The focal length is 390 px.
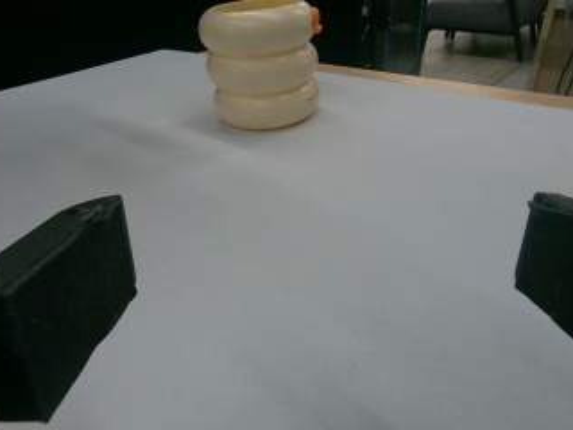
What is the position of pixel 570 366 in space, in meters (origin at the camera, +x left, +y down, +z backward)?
(-0.108, 0.058, -0.144)

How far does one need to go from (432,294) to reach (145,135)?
30.9 centimetres

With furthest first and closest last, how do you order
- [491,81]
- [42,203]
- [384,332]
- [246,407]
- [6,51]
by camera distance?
1. [491,81]
2. [6,51]
3. [42,203]
4. [384,332]
5. [246,407]

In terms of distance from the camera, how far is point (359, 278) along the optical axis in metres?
0.196

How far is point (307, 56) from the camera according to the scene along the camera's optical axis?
339 mm

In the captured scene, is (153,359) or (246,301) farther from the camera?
(246,301)

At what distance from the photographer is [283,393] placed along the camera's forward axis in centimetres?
14.9

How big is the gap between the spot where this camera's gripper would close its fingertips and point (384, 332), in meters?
0.077

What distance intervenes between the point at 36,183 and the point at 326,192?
0.768 feet

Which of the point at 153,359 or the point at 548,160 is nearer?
the point at 153,359

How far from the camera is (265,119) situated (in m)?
0.350

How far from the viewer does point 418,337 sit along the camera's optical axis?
0.535ft

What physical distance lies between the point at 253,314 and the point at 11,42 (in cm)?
85.9

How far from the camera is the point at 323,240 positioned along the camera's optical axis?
0.732 ft

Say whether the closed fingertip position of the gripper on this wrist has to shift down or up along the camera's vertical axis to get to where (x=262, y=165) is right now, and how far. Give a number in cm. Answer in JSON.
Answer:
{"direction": "up", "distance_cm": 4.5}

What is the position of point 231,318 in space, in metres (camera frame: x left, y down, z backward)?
(0.025, 0.048, -0.183)

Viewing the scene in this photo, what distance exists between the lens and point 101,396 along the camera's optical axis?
0.156 m

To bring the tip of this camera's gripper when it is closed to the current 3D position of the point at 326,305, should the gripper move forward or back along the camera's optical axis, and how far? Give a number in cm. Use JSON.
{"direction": "forward", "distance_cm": 7.1}

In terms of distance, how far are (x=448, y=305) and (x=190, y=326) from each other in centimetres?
11.9

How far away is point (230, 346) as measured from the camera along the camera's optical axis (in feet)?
0.558

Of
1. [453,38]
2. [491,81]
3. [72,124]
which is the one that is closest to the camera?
[72,124]

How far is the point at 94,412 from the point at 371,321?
0.118 metres

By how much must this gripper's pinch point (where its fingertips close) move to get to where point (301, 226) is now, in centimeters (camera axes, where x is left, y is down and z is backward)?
(0.2, 0.1, -12.5)

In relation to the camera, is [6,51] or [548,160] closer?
[548,160]

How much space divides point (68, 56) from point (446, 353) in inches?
36.92

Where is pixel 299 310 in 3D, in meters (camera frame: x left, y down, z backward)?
(-0.006, 0.045, -0.182)

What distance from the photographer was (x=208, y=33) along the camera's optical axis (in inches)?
12.73
